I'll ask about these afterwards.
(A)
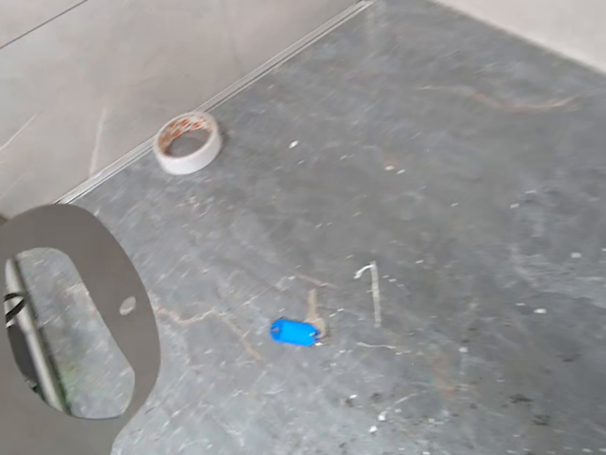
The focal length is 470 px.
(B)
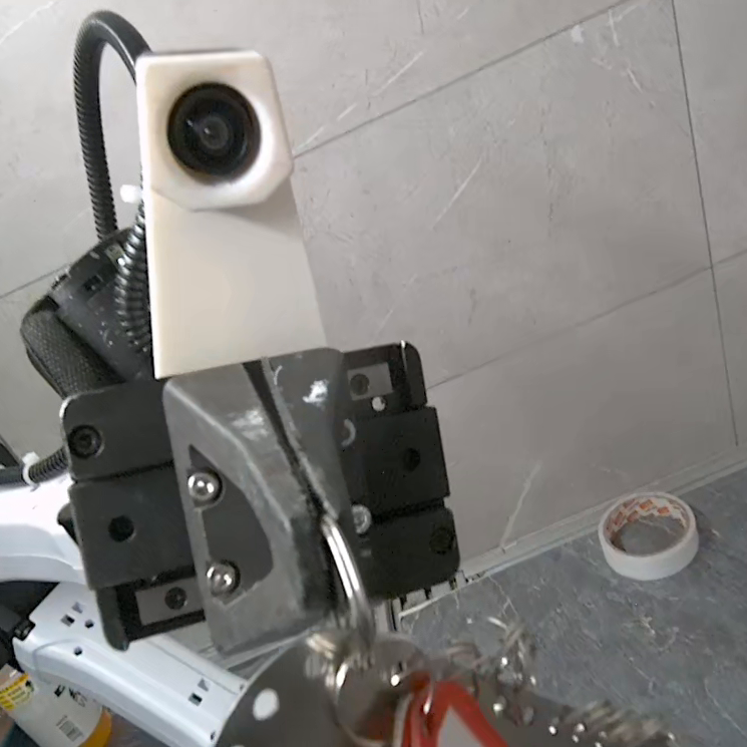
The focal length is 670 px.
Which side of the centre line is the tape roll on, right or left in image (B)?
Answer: right
